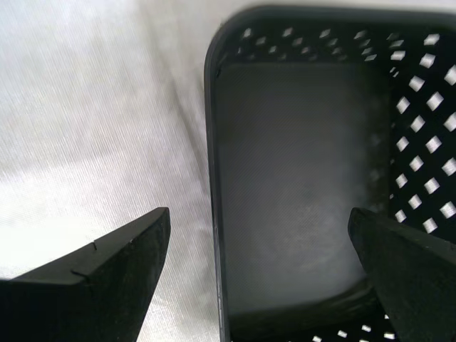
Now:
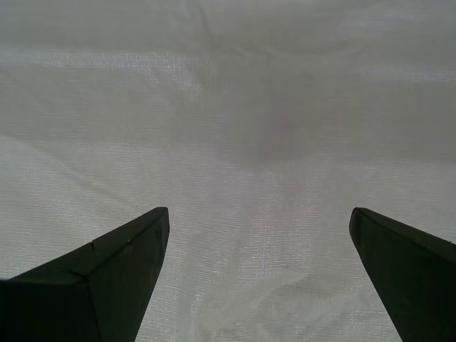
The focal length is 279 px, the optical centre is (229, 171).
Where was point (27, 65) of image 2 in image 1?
out of view
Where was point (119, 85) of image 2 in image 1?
out of view
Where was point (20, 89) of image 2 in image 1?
out of view
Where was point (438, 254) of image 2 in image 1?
on the gripper
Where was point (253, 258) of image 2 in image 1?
out of view
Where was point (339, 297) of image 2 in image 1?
out of view
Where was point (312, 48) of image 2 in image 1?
out of view
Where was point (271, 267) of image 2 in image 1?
out of view
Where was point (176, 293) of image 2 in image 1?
out of view
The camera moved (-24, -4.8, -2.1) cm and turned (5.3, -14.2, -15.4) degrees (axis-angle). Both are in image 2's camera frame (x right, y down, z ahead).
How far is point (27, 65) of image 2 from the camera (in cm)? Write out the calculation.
Match in image 1: out of view, so can't triangulate
Estimated depth ≈ 22.5 cm
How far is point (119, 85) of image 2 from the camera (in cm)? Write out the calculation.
Match in image 1: out of view, so can't triangulate
Estimated depth ≈ 22.3 cm
